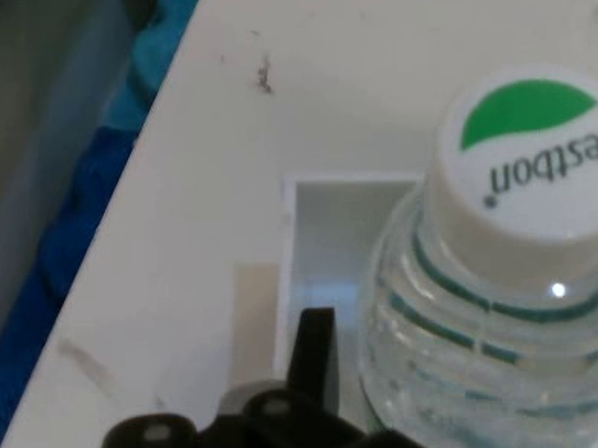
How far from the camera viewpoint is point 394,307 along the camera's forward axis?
0.167 m

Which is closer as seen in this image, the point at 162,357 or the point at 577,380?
the point at 577,380

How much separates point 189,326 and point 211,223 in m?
0.040

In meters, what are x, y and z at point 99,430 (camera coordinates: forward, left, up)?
(0.312, 0.064, -0.067)

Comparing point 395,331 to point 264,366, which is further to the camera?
point 264,366

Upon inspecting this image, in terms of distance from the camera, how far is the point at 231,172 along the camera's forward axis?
0.353 metres

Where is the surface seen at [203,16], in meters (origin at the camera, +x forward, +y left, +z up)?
(0.388, 0.040, 0.088)

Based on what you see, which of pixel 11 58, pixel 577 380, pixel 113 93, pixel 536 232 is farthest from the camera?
pixel 113 93

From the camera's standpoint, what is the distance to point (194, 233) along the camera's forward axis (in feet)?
1.122

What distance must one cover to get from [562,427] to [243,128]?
0.214 metres

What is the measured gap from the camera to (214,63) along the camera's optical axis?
377 millimetres

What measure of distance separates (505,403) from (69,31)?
62.3cm

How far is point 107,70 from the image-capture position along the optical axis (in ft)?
2.639

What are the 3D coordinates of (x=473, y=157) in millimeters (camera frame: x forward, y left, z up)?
(129, -25, 9)

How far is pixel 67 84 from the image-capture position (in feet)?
2.435

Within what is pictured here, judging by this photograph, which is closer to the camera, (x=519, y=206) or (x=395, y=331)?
(x=519, y=206)

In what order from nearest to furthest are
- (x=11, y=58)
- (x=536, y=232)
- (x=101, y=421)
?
(x=536, y=232) < (x=101, y=421) < (x=11, y=58)

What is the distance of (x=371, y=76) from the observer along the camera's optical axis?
368 mm

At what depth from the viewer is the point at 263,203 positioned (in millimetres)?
346

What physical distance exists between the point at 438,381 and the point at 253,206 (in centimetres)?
18.5

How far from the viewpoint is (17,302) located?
607 mm

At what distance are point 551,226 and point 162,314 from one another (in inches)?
8.73
